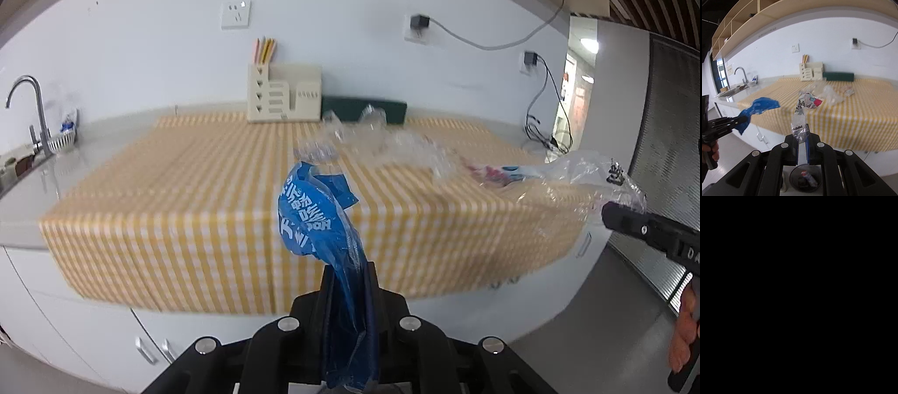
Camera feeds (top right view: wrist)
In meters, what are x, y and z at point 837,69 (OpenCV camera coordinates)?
(0.351, -0.269, 0.790)

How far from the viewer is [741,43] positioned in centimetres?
110.8

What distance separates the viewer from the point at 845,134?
332 millimetres

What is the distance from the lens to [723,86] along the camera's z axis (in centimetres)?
217.9

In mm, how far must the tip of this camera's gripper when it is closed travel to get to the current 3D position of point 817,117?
238

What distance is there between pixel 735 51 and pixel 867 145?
6.747 ft

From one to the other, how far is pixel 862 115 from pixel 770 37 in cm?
116.4

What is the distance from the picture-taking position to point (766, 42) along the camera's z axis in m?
0.953

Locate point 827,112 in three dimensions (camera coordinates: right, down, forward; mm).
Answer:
(103, 55, 339)

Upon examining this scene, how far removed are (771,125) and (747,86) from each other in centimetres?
92.8

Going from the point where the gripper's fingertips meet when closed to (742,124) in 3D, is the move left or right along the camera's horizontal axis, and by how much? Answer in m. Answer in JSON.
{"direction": "left", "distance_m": 0.170}

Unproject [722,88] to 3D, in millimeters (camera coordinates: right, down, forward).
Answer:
(-1683, -244, 1500)

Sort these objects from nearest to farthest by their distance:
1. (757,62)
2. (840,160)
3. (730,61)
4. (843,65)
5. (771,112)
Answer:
(840,160), (771,112), (843,65), (757,62), (730,61)

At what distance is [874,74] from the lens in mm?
640

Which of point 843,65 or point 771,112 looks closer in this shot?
point 771,112

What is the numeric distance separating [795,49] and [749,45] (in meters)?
0.773

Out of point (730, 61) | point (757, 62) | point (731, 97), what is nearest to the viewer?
point (731, 97)

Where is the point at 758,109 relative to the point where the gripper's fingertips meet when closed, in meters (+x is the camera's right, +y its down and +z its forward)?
(-0.141, -0.007, 0.161)

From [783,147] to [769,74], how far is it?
118.1cm

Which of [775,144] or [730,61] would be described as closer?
[775,144]

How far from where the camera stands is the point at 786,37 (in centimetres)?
84.1

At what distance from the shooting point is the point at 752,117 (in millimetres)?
569

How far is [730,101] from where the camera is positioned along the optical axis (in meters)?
0.708

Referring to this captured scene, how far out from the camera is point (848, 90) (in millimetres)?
472

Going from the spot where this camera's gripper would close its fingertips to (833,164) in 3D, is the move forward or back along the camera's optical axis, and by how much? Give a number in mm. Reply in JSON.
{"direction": "back", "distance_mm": 78}

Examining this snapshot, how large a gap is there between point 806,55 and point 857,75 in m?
0.521

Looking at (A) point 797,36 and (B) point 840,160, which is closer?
(B) point 840,160
